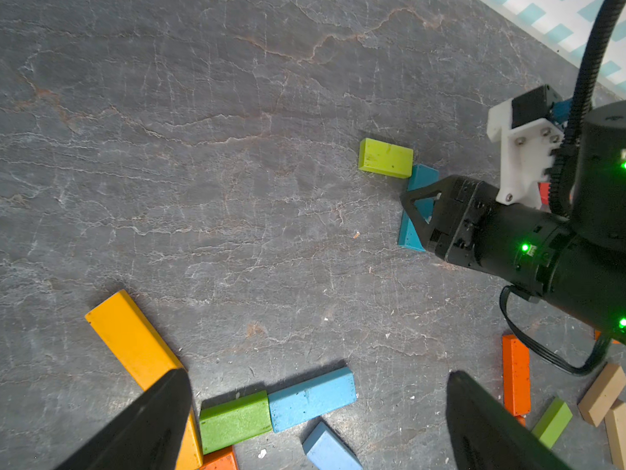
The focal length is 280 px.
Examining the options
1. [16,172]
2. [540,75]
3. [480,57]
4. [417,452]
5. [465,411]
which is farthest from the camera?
[540,75]

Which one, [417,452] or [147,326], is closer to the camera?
[147,326]

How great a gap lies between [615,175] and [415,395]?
0.912ft

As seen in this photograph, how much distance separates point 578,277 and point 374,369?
20.5 cm

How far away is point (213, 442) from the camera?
252mm

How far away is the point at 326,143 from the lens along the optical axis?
0.300m

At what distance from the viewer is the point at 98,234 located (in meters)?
0.240

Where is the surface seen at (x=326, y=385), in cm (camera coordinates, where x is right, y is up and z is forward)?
(1.3, -13.9, 28.3)

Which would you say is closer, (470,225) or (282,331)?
(470,225)

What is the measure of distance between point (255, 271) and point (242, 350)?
0.071 meters

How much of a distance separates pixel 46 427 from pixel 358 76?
0.414m

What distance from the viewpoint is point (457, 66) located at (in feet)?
1.158

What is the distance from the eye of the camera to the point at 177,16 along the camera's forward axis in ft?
0.849

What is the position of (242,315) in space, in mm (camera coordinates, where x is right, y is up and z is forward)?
(-67, -72, 273)

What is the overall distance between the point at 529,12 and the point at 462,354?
1.551ft

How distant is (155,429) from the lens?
0.081 m

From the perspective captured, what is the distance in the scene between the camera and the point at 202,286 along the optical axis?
26.3cm

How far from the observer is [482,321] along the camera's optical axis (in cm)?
35.8

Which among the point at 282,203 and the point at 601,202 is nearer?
the point at 601,202

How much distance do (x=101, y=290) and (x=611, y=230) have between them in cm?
34.9

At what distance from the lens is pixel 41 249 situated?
9.00 inches

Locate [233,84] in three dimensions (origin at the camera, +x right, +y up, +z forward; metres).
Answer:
(-0.078, 0.139, 0.273)

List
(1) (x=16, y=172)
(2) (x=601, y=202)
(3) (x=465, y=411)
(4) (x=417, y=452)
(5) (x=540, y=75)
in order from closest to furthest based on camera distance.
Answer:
1. (3) (x=465, y=411)
2. (2) (x=601, y=202)
3. (1) (x=16, y=172)
4. (4) (x=417, y=452)
5. (5) (x=540, y=75)
